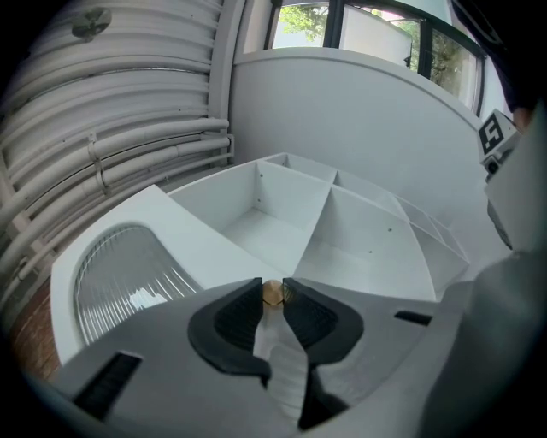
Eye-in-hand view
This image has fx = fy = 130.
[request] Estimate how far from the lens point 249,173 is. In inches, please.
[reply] ~20.6 in
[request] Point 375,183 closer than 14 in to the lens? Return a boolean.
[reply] False
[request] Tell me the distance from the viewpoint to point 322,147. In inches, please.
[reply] ~34.1 in
